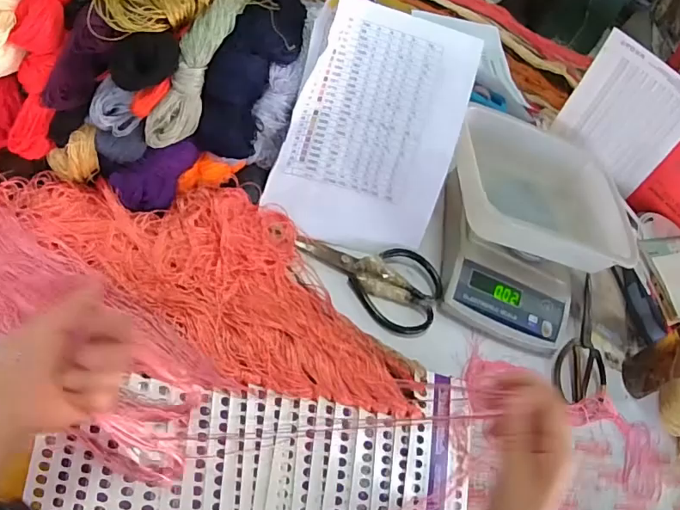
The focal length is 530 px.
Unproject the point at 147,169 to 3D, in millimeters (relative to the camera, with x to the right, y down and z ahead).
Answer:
(-196, -92, 523)

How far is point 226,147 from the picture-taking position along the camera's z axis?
54.1 centimetres

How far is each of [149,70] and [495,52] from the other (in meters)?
0.807

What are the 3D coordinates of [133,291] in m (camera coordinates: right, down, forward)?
(-0.215, 0.037, 0.522)

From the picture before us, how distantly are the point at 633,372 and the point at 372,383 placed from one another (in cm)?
49.4

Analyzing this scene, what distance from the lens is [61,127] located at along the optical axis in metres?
0.475

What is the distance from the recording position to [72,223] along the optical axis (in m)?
0.510

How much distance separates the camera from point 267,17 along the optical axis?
0.510m

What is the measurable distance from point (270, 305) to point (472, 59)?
37.3 cm

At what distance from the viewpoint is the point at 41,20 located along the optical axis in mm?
401

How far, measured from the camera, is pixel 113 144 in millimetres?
495

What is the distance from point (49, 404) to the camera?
0.314m

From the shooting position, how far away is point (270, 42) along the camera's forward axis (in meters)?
0.505

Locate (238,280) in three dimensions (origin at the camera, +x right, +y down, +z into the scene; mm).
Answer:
(-109, 28, 565)

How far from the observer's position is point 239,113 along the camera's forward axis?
0.528 meters
